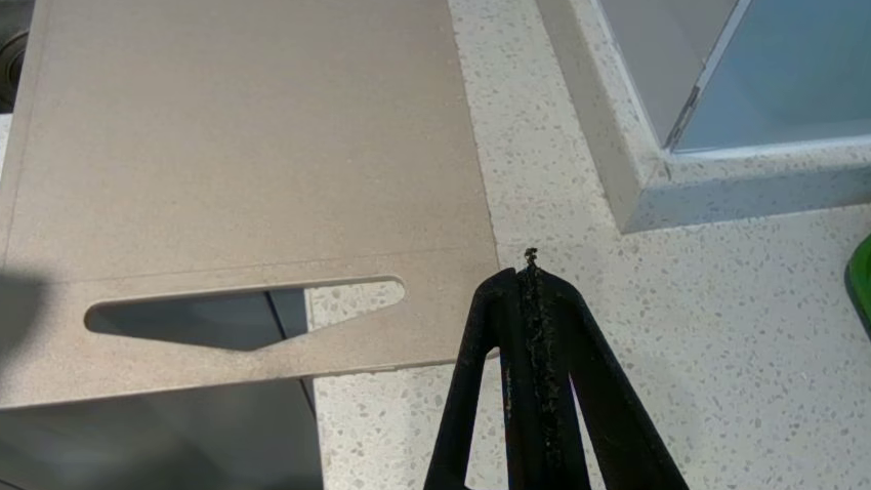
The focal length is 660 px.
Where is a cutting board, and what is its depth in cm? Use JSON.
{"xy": [239, 157], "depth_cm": 36.0}
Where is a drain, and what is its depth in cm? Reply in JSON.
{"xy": [2, 75], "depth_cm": 63.6}
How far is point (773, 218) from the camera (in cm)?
37.3
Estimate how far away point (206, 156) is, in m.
0.359
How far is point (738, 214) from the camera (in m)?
0.367
